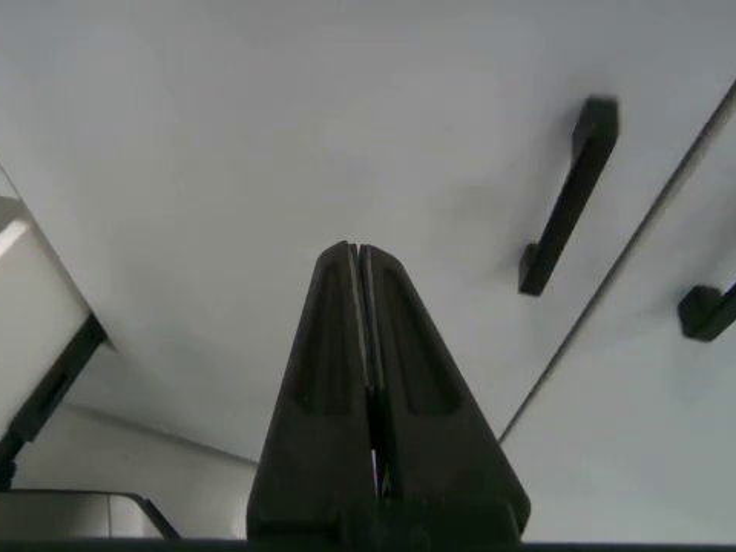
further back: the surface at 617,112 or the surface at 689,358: The surface at 689,358.
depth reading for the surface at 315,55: 0.20 metres.
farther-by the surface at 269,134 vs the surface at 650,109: 0.04 metres.
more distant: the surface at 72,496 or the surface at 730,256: The surface at 72,496.
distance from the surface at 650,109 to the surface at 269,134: 0.16 metres.
